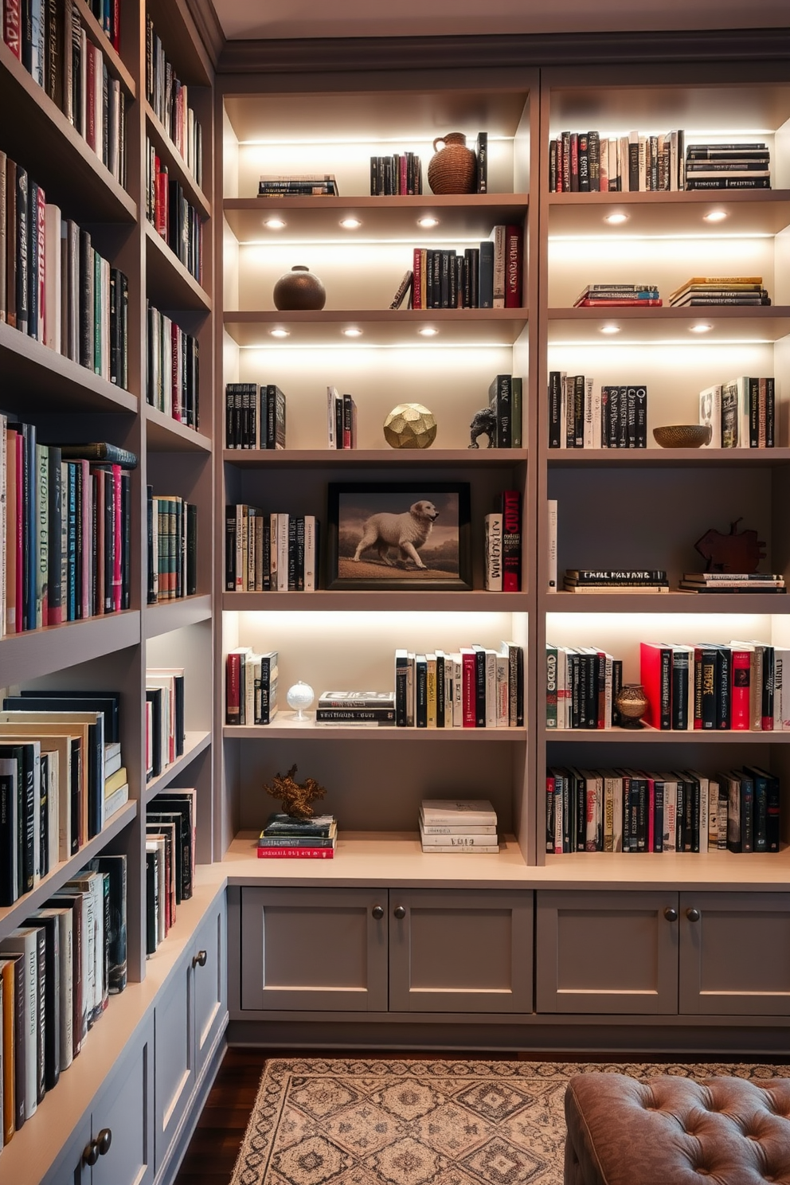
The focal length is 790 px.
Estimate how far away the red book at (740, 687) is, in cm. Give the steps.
Endpoints: (740, 644), (740, 729)
Real size ≈ 26.7 cm
Size in pixels = 729 - 644 = 85 px
Distance from the camera = focal length * real size / size in pixels = 790 * 26.7 / 85 = 248.2 cm
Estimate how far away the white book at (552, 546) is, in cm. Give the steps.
Endpoints: (552, 499), (552, 593)
Real size ≈ 29.3 cm
Size in pixels = 593 - 499 = 94 px
Distance from the camera = focal length * real size / size in pixels = 790 * 29.3 / 94 = 246.2 cm
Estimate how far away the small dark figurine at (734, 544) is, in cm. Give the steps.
Endpoints: (694, 547), (765, 547)
Real size ≈ 23.2 cm
Size in pixels = 765 - 694 = 71 px
Distance from the camera = focal length * real size / size in pixels = 790 * 23.2 / 71 = 258.1 cm
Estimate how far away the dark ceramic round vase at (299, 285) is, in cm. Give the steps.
Endpoints: (273, 292), (325, 292)
Real size ≈ 16.7 cm
Size in pixels = 325 - 273 = 52 px
Distance from the camera = focal length * real size / size in pixels = 790 * 16.7 / 52 = 253.7 cm
